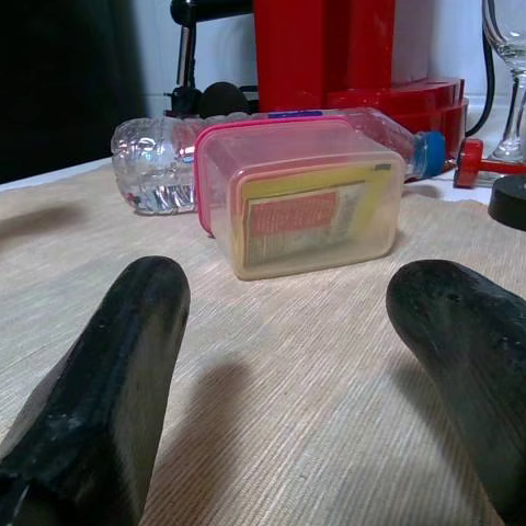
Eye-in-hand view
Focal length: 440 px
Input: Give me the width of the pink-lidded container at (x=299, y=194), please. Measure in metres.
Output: About 0.103 m.
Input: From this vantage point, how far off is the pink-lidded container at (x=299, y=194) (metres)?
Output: About 0.191 m.
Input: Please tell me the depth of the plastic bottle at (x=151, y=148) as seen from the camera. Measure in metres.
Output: About 0.280 m.
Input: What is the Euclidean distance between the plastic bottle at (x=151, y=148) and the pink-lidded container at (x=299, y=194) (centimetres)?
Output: About 13.0 cm.
